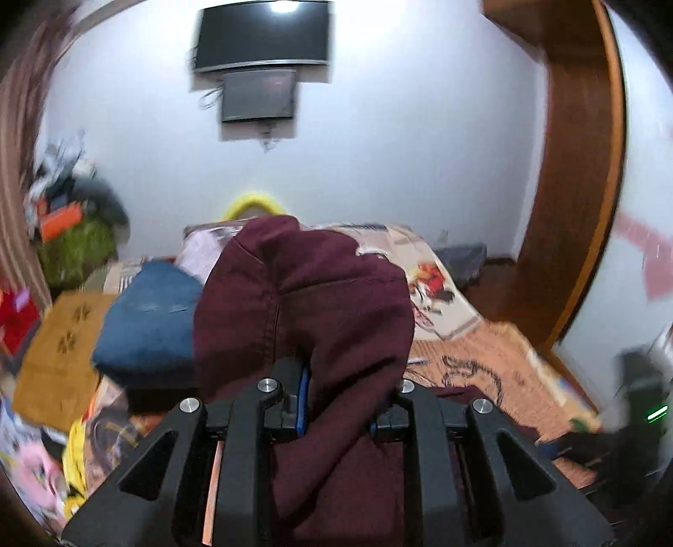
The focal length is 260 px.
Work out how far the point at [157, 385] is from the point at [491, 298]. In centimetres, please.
~179.7 centimetres
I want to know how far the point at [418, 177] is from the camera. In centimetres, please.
~147.2 centimetres
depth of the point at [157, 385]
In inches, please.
~9.4 inches
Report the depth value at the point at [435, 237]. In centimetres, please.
~171.8 centimetres
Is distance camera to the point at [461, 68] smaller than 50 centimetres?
no
